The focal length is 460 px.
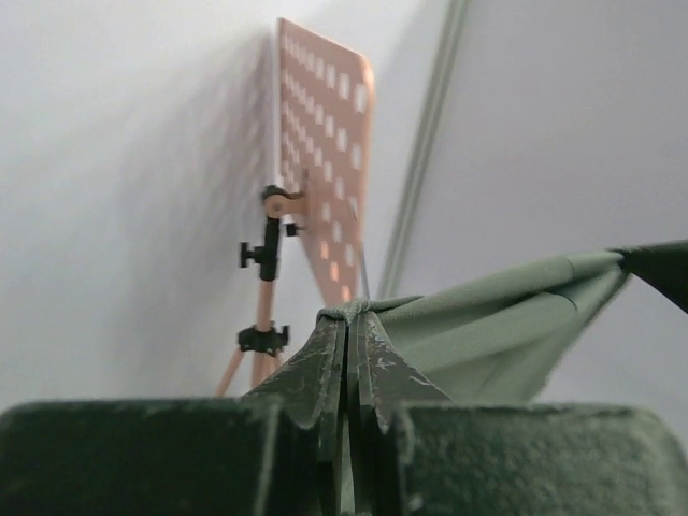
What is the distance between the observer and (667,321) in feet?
2.38

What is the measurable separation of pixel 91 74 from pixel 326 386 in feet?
1.78

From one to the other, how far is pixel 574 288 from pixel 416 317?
0.404 feet

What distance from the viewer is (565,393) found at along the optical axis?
0.87 meters

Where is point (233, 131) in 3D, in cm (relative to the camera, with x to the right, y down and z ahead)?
(-15.3, -17.6, 65.0)

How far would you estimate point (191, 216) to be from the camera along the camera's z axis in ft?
2.17

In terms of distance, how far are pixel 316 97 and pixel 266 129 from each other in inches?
9.76

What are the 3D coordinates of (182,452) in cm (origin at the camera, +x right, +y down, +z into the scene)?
(-1.1, 1.3, 3.1)

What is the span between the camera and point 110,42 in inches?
19.82

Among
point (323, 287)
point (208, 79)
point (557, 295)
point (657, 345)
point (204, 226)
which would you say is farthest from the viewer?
point (657, 345)

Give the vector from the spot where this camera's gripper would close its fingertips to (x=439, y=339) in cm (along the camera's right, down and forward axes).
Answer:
(3.8, 1.5, 5.0)

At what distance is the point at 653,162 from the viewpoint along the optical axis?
0.69 meters

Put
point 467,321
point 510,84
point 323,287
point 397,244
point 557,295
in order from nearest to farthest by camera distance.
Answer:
point 467,321
point 557,295
point 323,287
point 510,84
point 397,244

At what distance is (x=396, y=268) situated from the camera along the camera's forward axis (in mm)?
1092

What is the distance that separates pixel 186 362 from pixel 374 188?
479mm

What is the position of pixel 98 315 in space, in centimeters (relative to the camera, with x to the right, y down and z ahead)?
(-33.1, 7.8, 63.1)

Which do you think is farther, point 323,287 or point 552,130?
point 552,130

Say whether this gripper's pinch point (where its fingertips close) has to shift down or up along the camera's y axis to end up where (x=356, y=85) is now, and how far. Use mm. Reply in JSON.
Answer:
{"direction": "up", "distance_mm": 143}

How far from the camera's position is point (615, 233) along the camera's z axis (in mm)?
751

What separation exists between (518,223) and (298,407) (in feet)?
2.84

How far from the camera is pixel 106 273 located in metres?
0.61

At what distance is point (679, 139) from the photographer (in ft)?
2.17

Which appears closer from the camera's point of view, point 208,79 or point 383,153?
point 208,79

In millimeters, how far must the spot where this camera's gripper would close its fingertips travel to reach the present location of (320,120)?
336

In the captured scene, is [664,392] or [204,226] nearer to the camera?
[204,226]

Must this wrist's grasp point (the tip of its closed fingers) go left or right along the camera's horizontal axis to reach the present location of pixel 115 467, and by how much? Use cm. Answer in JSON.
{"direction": "left", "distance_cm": 1.8}

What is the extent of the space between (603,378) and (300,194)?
2.153 feet
